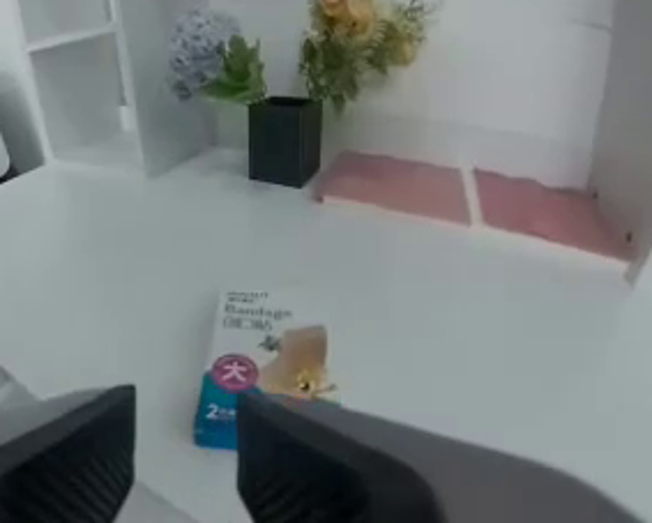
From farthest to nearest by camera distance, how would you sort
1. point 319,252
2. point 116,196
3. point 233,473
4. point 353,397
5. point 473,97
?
point 473,97, point 116,196, point 319,252, point 353,397, point 233,473

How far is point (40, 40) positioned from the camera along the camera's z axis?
0.400 meters

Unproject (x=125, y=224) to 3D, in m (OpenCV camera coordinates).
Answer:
(-0.252, -0.045, 0.389)

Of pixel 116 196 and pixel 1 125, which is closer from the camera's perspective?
pixel 116 196

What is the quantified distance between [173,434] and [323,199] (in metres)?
0.355

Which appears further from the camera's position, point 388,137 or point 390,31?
point 388,137

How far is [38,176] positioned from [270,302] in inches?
22.52

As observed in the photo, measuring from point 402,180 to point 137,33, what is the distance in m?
0.458

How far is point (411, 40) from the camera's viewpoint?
1.345 ft

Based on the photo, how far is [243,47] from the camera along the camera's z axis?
38.6 centimetres

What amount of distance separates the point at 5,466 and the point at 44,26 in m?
0.785

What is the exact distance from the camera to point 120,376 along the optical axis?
219 millimetres

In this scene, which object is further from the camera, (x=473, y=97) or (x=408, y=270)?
(x=473, y=97)

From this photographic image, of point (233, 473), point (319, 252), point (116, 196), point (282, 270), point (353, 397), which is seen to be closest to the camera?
point (233, 473)

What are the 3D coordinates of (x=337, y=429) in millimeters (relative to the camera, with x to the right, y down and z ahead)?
(4, 37, 77)

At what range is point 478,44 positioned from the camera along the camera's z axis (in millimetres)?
503

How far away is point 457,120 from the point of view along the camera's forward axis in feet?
1.883

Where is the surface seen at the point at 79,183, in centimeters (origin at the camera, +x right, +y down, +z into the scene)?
(-41.4, -13.4, 48.0)

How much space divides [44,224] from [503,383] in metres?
0.541

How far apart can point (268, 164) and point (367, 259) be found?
0.747 feet

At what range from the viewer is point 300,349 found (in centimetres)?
25.5

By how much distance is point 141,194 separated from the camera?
0.464 metres

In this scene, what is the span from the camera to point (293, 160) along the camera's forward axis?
49.4cm
